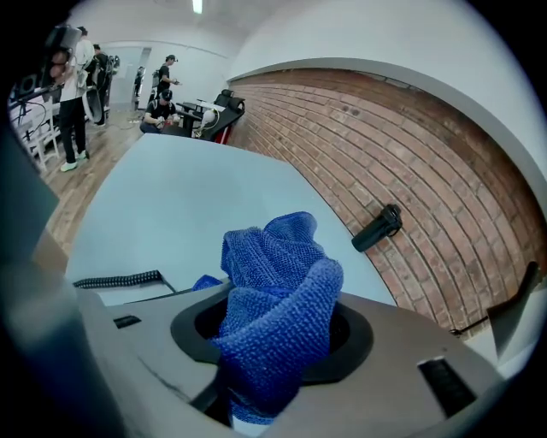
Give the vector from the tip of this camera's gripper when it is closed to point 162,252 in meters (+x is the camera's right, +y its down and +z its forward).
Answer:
(-0.164, 0.001, 0.053)

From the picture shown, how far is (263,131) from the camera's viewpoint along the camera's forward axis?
1.085m

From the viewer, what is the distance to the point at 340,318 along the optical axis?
0.061 meters

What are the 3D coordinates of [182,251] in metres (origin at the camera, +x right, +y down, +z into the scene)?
(-0.146, 0.054, 0.177)

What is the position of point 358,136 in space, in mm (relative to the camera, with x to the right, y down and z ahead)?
(381, -368, 470)

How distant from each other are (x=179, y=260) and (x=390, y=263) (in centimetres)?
64.0

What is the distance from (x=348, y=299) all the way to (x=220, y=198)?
12.23 inches

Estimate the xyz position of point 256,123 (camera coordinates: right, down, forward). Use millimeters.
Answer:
(-187, -999, 1195)

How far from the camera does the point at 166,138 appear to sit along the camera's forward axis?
14.72 inches

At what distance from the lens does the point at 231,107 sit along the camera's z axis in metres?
1.166

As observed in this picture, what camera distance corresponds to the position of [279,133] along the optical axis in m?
0.912

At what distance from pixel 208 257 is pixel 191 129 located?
4.213 ft

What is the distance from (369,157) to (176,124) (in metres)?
2.286

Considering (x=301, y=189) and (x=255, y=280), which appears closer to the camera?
(x=255, y=280)

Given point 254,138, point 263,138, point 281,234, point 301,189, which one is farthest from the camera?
point 254,138

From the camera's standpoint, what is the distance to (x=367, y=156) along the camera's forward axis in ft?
1.484

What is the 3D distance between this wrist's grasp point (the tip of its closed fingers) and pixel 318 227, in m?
0.356

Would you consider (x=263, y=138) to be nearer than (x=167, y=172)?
No

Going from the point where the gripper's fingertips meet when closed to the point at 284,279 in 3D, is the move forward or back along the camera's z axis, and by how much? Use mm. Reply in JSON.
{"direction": "back", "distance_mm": 35}

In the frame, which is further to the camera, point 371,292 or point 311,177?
point 311,177

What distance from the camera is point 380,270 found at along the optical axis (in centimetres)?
41.3

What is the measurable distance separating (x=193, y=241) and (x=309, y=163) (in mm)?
697

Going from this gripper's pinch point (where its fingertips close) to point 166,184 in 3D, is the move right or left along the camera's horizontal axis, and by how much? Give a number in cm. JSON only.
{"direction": "left", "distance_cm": 24.4}

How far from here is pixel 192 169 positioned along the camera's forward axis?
0.322m

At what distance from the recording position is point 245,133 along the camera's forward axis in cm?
140.2

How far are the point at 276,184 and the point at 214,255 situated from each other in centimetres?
36.5

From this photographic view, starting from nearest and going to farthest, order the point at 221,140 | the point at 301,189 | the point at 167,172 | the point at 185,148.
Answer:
the point at 167,172 < the point at 185,148 < the point at 301,189 < the point at 221,140
